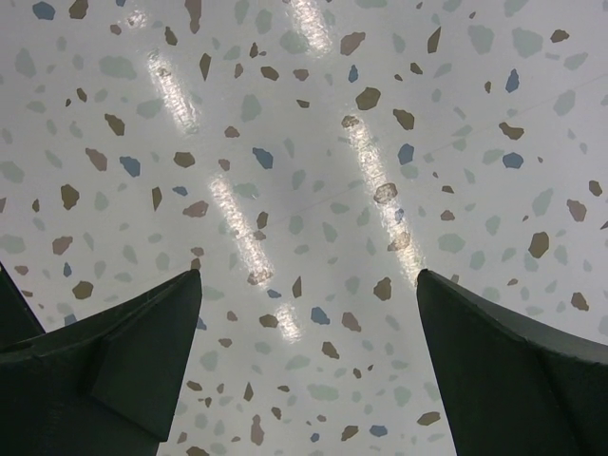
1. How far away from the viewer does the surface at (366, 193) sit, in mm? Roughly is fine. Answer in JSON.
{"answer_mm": 287}
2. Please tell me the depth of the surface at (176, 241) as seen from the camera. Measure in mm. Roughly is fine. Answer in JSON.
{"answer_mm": 298}
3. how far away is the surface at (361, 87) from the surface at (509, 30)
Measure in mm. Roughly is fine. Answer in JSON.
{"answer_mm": 111}
